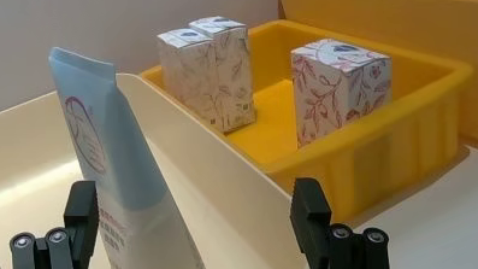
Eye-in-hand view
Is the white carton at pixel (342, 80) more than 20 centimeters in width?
no
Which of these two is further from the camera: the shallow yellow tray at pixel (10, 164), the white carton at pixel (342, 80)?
the shallow yellow tray
